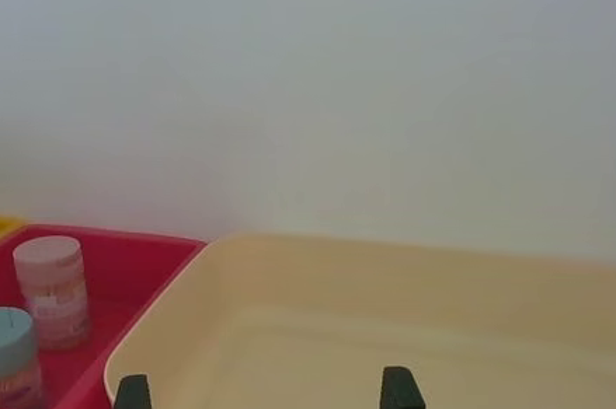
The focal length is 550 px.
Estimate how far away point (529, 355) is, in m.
0.423
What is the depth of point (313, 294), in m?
0.469
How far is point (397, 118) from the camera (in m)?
0.405
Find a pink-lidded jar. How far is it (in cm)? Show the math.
Location: (49, 266)
Endpoints: (45, 238), (61, 347)
Size in the image = sqrt((61 - 45)**2 + (347 - 238)**2) = 110 px
Actual size ~ 8.6 cm
Distance from the camera = focal length * actual size / size in the image = 550 * 8.6 / 110 = 43.0 cm
